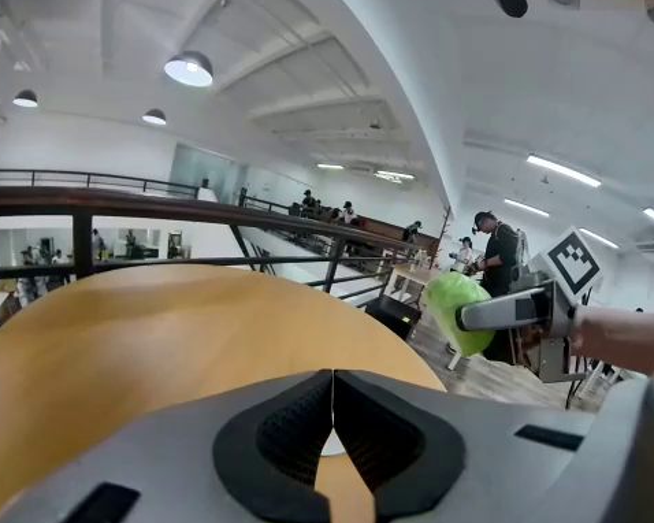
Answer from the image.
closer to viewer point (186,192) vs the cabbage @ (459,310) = the cabbage @ (459,310)
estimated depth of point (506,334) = 0.6 feet
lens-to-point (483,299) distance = 0.6 feet
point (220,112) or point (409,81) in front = point (409,81)
